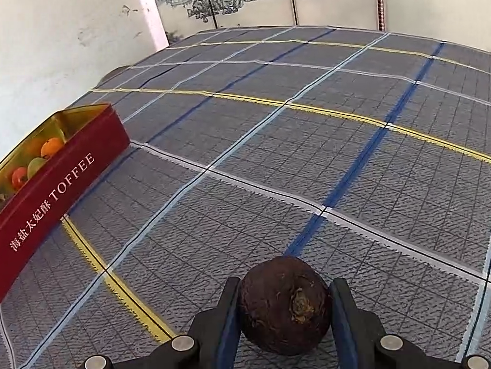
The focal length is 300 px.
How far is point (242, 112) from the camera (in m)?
0.288
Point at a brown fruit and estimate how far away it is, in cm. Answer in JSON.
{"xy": [283, 304], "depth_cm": 9.5}
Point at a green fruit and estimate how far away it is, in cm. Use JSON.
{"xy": [31, 166], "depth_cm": 25.5}
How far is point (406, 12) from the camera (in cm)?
64.4
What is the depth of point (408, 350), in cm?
6.8
